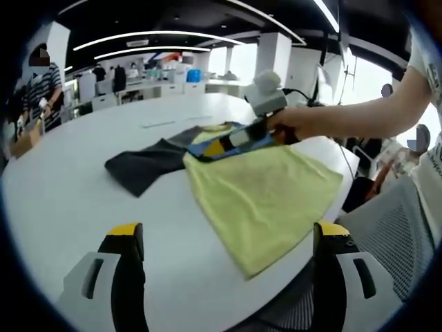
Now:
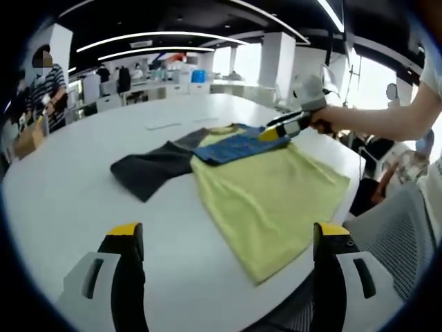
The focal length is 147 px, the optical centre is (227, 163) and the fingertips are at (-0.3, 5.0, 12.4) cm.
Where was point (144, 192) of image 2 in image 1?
[138, 187]
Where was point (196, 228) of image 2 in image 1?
[188, 223]
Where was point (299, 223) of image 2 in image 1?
[290, 218]
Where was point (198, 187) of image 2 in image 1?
[191, 182]
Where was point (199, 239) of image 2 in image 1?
[191, 233]
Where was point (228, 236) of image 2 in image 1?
[219, 229]
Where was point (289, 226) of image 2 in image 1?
[281, 220]
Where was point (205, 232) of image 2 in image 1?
[197, 226]
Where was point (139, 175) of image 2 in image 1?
[133, 171]
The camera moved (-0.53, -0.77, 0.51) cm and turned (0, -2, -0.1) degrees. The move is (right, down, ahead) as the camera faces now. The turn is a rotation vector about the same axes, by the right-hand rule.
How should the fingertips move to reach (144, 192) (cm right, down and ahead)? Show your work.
Same point in image 1: (138, 187)
Lens distortion: too large to triangulate
Estimated depth ≈ 23.5 cm
Right of the camera ≈ -15.2 cm
Down from the camera ≈ 5.3 cm
Offset = (right, down, depth) - fingertips = (-15.2, 5.3, 23.5) - (-0.3, 5.0, 12.4) = (-14.9, 0.3, 11.1) cm
Is that point where the fingertips would close? no
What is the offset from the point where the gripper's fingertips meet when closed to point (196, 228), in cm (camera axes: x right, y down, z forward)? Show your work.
Same point in image 1: (188, 223)
Lens distortion: small
Corrected for the turn = (188, 223) rotated by (0, 2, 0.1) degrees = (193, 222)
Disparity in y = 222 - 228 = -6 px, too small to triangulate
Estimated depth ≈ 19.3 cm
Right of the camera ≈ -4.4 cm
Down from the camera ≈ 9.4 cm
Offset = (right, down, depth) - fingertips = (-4.4, 9.4, 19.3) - (-0.3, 5.0, 12.4) = (-4.1, 4.4, 6.9) cm
Is that point where the fingertips would close? no
